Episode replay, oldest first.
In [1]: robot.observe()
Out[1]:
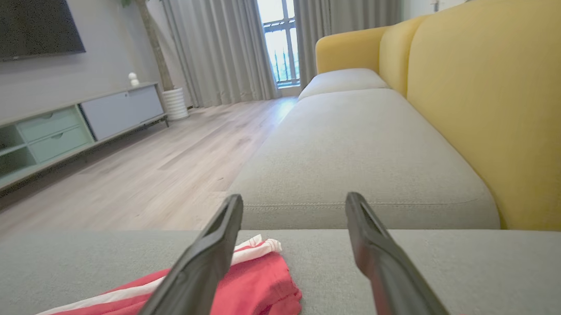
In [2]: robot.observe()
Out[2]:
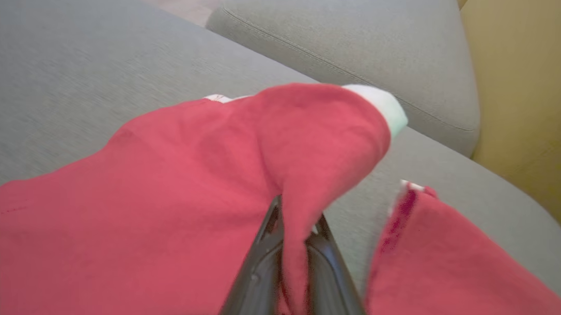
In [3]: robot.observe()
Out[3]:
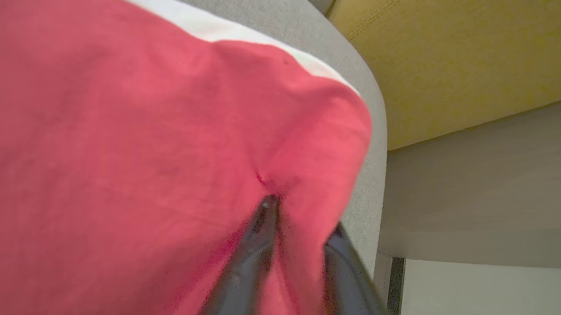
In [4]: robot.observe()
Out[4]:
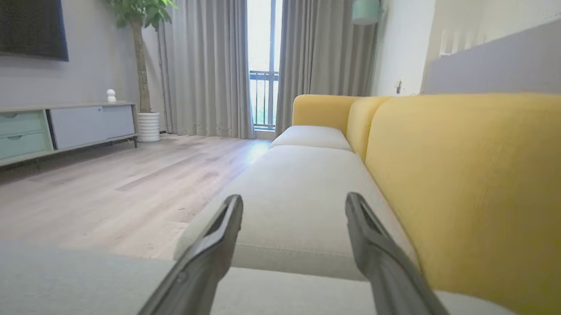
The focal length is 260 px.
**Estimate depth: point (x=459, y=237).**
About 45.1 cm.

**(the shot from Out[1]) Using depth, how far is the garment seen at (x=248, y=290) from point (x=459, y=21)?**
Roughly 88.5 cm.

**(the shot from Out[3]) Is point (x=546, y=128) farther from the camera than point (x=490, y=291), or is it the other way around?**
Point (x=490, y=291) sits farther back.

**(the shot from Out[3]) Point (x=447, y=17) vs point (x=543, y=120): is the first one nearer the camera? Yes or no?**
yes

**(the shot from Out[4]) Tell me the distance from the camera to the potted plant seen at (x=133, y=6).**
Maybe 283.0 cm.

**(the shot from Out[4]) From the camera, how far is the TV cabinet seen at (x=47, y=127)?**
It's 194.5 cm away.

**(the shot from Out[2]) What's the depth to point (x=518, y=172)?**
About 39.1 cm from the camera.

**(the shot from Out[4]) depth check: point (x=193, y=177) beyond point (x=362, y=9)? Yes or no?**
no

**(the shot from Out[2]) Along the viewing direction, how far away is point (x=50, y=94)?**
Depth: 20.3 cm.

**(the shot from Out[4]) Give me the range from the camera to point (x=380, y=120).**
That's 122.3 cm.

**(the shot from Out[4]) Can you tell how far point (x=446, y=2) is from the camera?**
About 144.6 cm from the camera.

